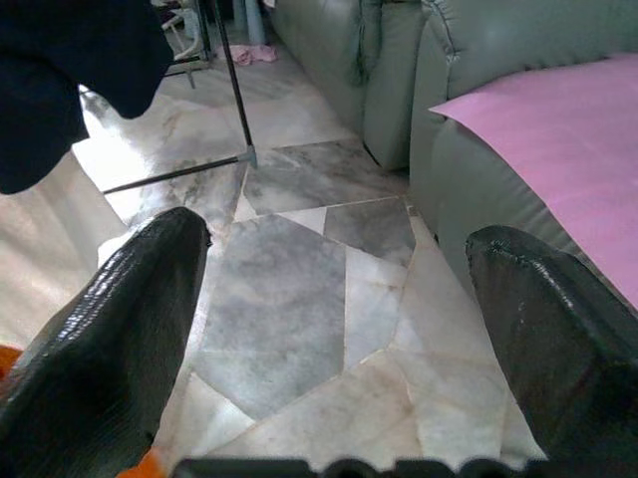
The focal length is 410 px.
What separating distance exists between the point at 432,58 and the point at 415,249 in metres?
0.45

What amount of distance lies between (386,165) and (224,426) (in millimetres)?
764

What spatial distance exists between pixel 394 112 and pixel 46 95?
0.71 metres

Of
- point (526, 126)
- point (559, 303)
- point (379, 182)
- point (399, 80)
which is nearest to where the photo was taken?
point (559, 303)

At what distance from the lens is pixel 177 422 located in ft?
2.51

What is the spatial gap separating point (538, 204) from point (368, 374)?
469 mm

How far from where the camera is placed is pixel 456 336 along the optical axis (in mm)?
859

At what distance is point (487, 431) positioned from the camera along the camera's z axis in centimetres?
73.6

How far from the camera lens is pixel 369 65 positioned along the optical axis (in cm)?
101.6

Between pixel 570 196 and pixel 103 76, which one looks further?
pixel 103 76

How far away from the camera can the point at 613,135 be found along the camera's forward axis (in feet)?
1.87

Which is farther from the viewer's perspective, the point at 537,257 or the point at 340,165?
the point at 340,165

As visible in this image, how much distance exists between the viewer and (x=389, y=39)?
2.985 ft

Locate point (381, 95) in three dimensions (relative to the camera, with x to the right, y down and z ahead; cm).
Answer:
(15.7, -35.5, 102.1)

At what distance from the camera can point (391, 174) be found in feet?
3.96

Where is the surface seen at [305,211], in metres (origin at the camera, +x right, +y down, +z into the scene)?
(-0.038, -0.065, 1.119)

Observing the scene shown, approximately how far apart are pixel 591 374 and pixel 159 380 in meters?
0.07

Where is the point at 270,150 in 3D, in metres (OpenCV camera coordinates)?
(-0.157, -0.274, 1.312)

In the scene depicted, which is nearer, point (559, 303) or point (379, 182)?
point (559, 303)

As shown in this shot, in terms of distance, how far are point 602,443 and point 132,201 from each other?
1266 mm

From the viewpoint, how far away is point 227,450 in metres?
0.73

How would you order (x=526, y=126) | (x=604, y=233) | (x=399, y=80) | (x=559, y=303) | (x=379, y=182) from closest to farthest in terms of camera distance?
(x=559, y=303) < (x=604, y=233) < (x=526, y=126) < (x=399, y=80) < (x=379, y=182)

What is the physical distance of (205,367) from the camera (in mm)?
830
